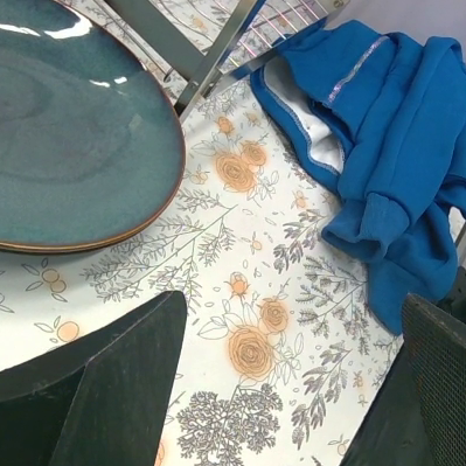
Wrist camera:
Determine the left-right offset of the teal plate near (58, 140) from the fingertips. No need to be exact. 16 centimetres left.
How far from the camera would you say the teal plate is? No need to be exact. Approximately 30 centimetres.
